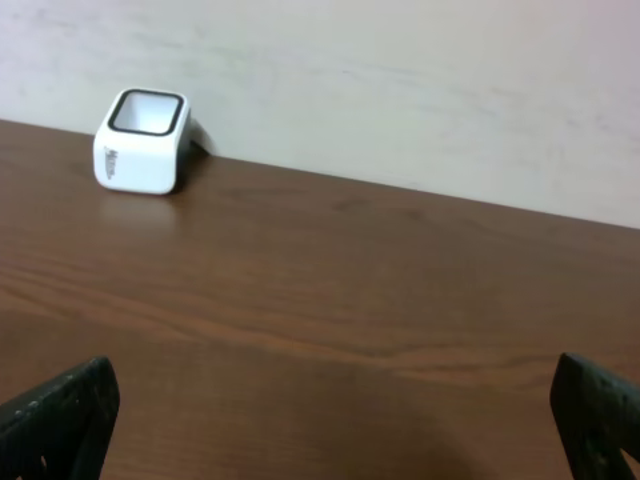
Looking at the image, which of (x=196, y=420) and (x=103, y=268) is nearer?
(x=196, y=420)

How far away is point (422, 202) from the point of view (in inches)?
22.86

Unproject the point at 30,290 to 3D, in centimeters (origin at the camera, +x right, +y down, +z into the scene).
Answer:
(-22.6, 3.9, 34.0)

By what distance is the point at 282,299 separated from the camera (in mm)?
372

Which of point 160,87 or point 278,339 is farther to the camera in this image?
point 160,87

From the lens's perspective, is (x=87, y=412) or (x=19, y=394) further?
(x=19, y=394)

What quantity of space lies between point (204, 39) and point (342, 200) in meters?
0.264

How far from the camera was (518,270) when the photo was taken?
1.533ft

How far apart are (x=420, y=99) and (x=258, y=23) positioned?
8.76 inches

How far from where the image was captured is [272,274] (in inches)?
15.73

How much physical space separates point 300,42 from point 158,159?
226 mm

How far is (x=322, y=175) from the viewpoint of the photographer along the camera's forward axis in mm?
607

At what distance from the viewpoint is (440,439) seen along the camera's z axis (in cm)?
27.6

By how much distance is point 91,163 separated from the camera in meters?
0.538

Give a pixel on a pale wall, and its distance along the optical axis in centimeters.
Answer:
(439, 80), 53.9 centimeters

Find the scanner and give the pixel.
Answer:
(143, 139)

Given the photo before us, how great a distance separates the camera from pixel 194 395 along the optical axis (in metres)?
0.280

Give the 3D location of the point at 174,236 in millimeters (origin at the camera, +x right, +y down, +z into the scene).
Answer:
(-143, -3, 428)

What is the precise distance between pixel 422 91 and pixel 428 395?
389 millimetres
